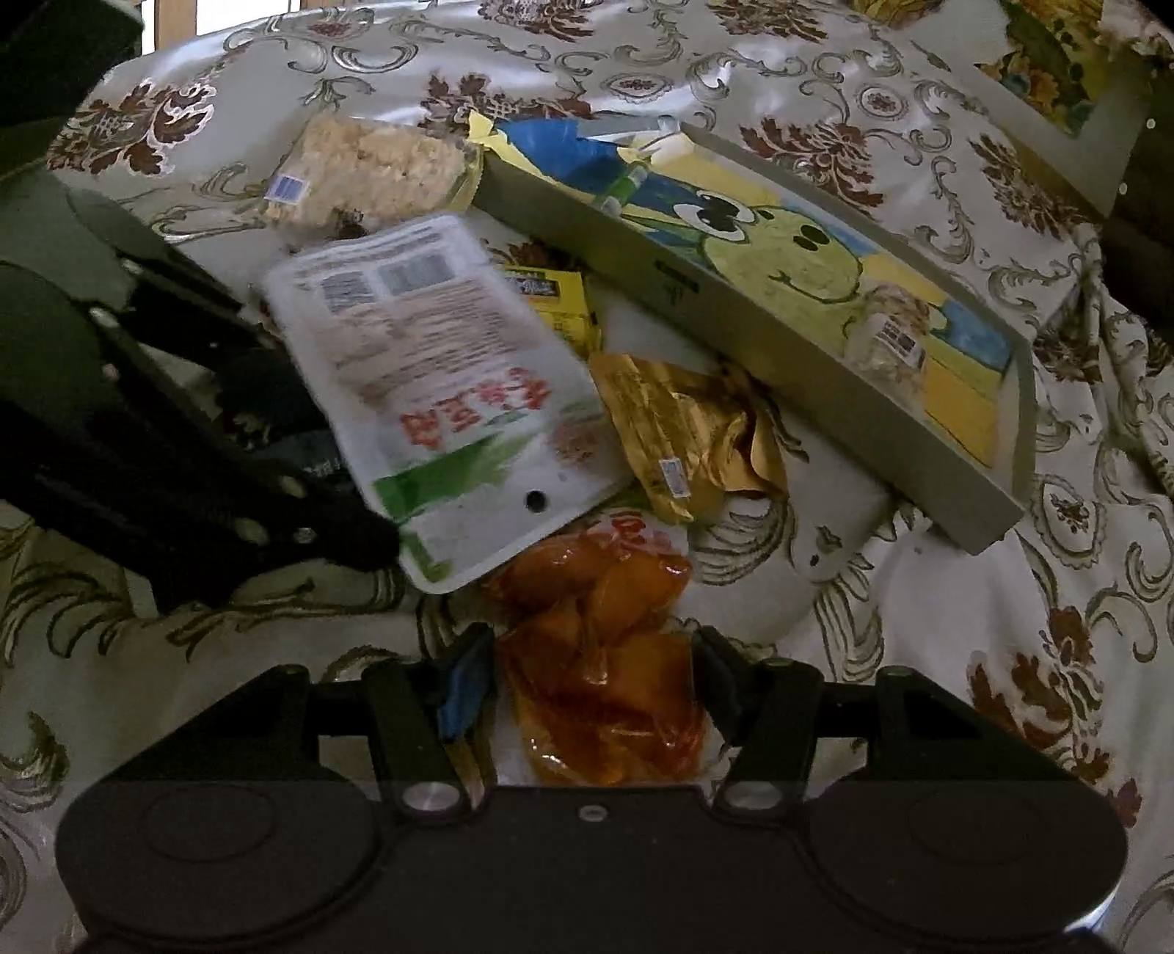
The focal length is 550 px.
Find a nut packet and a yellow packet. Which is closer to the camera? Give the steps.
Nut packet: pixel (352, 177), depth: about 22.6 cm
Yellow packet: pixel (687, 432), depth: about 19.6 cm
Depths: 19.6 < 22.6
Answer: yellow packet
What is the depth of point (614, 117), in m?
0.420
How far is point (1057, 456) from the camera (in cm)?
26.9
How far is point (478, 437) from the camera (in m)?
0.177
